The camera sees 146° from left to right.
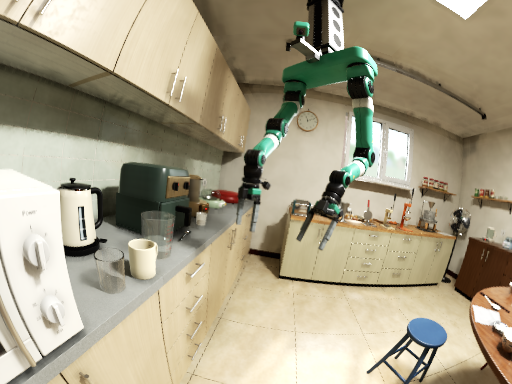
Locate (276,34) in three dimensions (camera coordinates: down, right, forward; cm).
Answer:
(-147.1, 19.2, 147.2)

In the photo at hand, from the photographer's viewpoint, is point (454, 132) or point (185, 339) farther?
point (454, 132)

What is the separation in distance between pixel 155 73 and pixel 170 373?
1281 millimetres

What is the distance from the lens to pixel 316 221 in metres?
2.028

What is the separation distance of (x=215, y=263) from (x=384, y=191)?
8.454 feet

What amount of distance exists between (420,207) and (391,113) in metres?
1.546

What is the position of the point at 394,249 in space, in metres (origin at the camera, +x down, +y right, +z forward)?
(0.685, 1.650, 1.936)

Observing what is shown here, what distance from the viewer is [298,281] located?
2166mm

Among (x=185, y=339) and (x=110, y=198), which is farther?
(x=110, y=198)

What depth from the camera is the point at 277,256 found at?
2796mm

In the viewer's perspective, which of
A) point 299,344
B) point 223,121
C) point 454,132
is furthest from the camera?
point 454,132

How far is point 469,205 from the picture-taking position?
79.24 inches

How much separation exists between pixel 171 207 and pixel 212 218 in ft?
1.672

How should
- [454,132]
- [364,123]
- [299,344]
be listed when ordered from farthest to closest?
[454,132]
[299,344]
[364,123]

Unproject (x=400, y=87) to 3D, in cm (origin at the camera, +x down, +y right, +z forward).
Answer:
(-126.8, 175.3, 176.5)

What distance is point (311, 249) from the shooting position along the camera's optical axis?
2.072 meters

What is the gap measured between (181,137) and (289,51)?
1414 mm

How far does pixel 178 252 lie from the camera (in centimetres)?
69.1

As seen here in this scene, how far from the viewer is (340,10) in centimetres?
78.4

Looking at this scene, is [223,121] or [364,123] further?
[223,121]

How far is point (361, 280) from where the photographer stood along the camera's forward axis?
2.011 metres

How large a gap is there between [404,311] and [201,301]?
205.0 centimetres

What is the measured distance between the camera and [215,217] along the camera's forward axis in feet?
4.418
